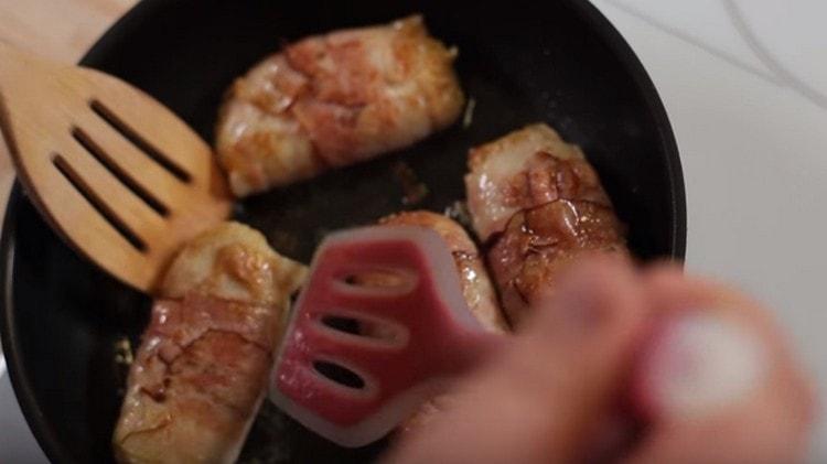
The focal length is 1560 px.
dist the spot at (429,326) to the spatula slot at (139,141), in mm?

Roughly 188 millimetres in a straight line.

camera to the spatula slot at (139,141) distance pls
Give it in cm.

Its depth is about 61.8 centimetres.

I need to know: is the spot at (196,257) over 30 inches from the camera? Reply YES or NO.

NO

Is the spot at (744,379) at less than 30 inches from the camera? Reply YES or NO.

YES

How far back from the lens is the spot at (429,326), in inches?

I'd estimate 19.0 inches.

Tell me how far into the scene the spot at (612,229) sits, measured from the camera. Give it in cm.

I'd say 59.0 centimetres.

